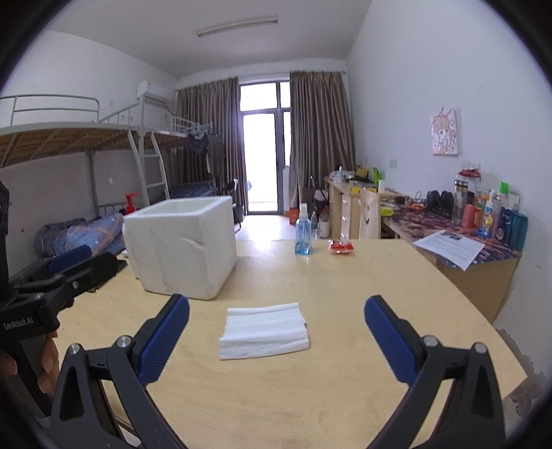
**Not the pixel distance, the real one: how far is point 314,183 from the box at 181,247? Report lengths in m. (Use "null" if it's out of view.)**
3.20m.

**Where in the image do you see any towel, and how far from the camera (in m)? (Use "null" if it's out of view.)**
264,331, 0.27m

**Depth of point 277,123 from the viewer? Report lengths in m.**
3.54m.

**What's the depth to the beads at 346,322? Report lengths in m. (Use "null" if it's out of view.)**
null

